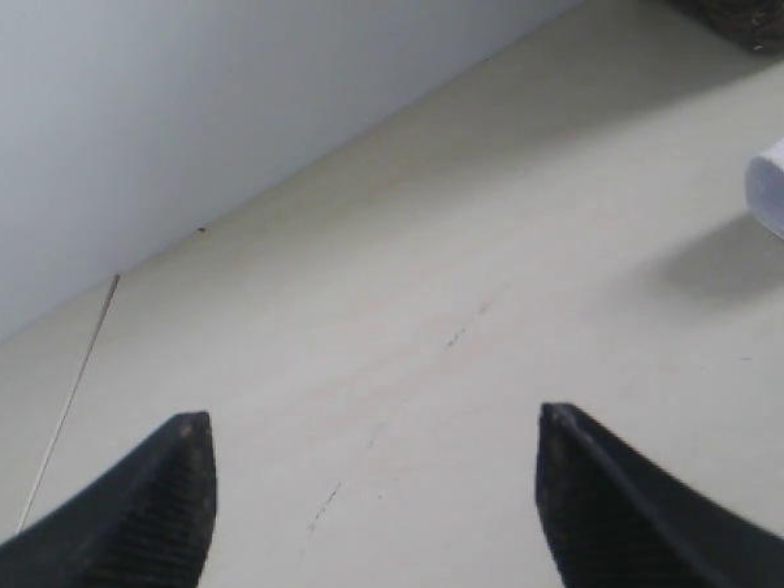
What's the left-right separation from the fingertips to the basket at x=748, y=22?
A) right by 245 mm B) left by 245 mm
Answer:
A
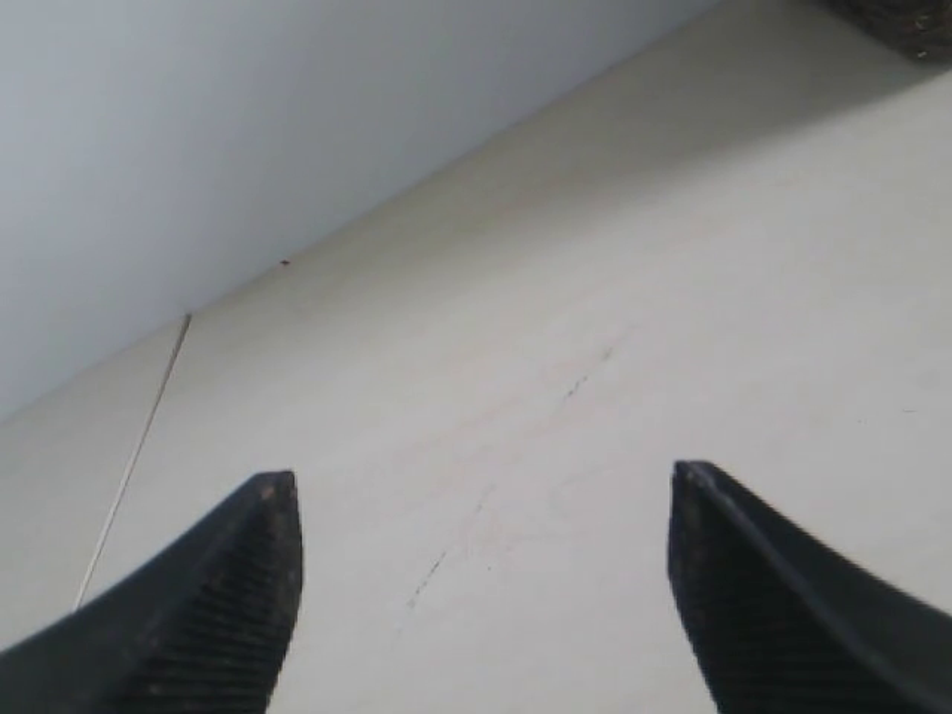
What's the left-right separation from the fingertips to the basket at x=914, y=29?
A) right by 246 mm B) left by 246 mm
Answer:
A
